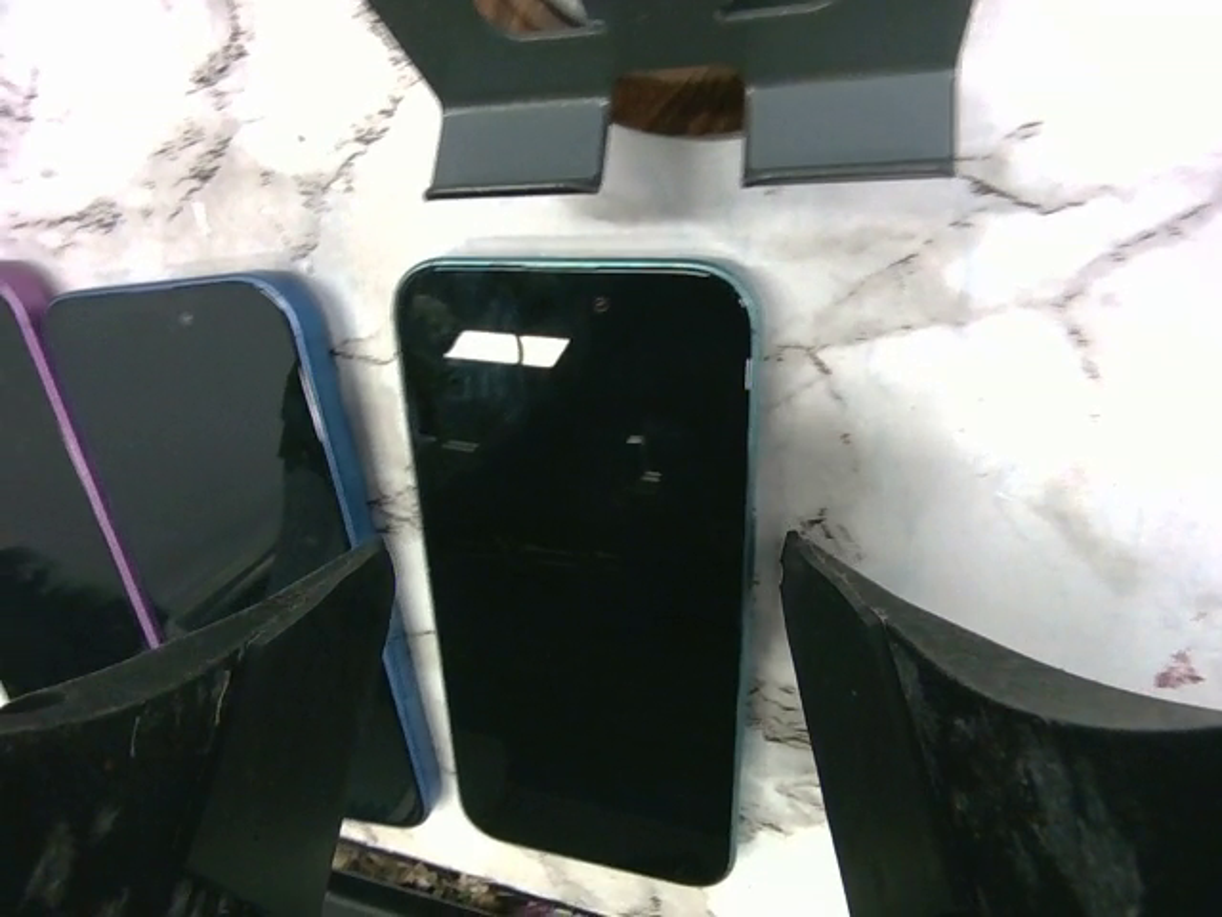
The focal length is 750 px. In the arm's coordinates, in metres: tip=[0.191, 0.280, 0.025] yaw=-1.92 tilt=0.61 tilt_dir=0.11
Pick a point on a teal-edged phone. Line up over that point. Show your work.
Teal-edged phone: pixel (585, 553)
Spot straight below the gripper: (592, 552)
Offset right in the image ≈ -0.001 m
Offset up in the image ≈ 0.000 m
Image right, in the arm's axes = (cos(yaw), sin(yaw)) = (cos(-1.92), sin(-1.92)) = (-0.342, -0.940)
Image up, in the arm's axes = (-sin(yaw), cos(yaw)) = (0.940, -0.342)
Move = offset right × image right + offset up × image up = -0.001 × (-0.342, -0.940) + 0.000 × (0.940, -0.342) = (0.000, 0.001) m
New position = tip + move = (0.191, 0.280) + (0.000, 0.001) = (0.191, 0.281) m
Length of the move = √(0.000² + 0.001²) = 0.001 m
Lined up to begin with (within 0.02 m)? 0.001 < 0.02, so yes
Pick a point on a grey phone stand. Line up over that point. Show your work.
Grey phone stand: pixel (516, 144)
Spot straight below the gripper: (592, 552)
Offset right in the image ≈ 0.001 m
Offset up in the image ≈ 0.075 m
Image right, in the arm's axes = (cos(yaw), sin(yaw)) = (cos(-1.92), sin(-1.92)) = (-0.342, -0.940)
Image up, in the arm's axes = (-sin(yaw), cos(yaw)) = (0.940, -0.342)
Move = offset right × image right + offset up × image up = 0.001 × (-0.342, -0.940) + 0.075 × (0.940, -0.342) = (0.070, -0.027) m
New position = tip + move = (0.191, 0.280) + (0.070, -0.027) = (0.261, 0.253) m
Length of the move = √(0.070² + (-0.027)²) = 0.075 m
Lined up to begin with (within 0.02 m)? 0.075 ≥ 0.02, so no
